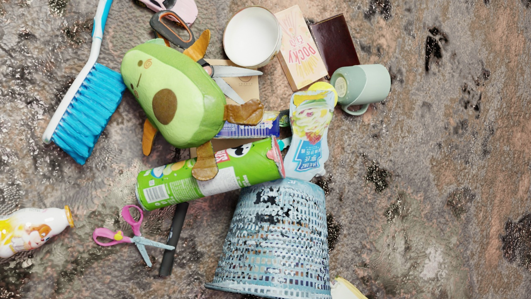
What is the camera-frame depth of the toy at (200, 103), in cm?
58.2
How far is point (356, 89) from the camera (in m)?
0.779
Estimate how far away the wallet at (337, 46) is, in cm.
83.0
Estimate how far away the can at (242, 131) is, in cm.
69.4
